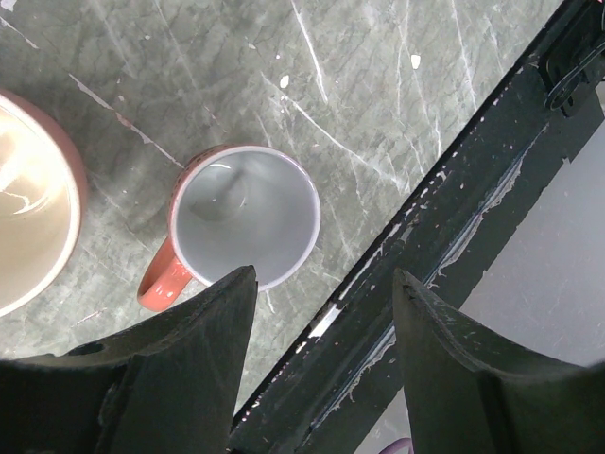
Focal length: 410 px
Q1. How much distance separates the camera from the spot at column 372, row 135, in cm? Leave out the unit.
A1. 30.2

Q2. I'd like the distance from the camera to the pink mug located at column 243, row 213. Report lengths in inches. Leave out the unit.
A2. 10.5

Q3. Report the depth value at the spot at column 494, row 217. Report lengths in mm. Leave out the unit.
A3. 365

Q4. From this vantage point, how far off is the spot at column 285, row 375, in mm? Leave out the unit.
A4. 319

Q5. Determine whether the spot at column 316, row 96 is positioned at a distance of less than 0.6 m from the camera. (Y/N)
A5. Y

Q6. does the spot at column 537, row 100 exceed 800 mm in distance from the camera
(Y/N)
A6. N

